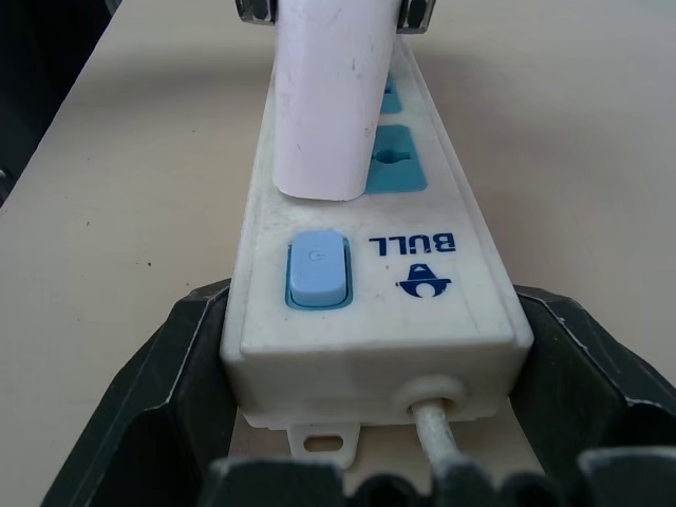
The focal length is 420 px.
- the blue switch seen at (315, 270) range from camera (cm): 7.8
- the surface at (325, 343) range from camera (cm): 7.1
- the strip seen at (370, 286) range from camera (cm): 7.9
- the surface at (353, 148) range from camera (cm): 8.6
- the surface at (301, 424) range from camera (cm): 8.2
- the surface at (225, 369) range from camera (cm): 7.3
